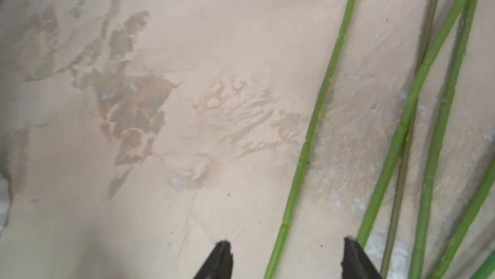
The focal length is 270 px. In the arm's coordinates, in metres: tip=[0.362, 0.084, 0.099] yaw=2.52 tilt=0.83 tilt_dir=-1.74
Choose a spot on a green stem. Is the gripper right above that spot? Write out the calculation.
Green stem: pixel (390, 164)
Where the gripper would land: (341, 226)
Gap right in the picture ≈ 0.031 m
Gap up in the picture ≈ 0.034 m
Picture right, in the arm's axes = (cos(yaw), sin(yaw)) = (cos(2.52), sin(2.52)) = (-0.813, 0.582)
Picture up, in the arm's axes = (-sin(yaw), cos(yaw)) = (-0.582, -0.813)
Move = gap right × picture right + gap up × picture up = 0.031 × (-0.813, 0.582) + 0.034 × (-0.582, -0.813) = (-0.045, -0.010) m
Target = tip + move = (0.362, 0.084) + (-0.045, -0.010) = (0.317, 0.074) m
Length of the move = √((-0.045)² + (-0.010)²) = 0.046 m
Lined up (within 0.02 m)? 0.046 ≥ 0.02, so no
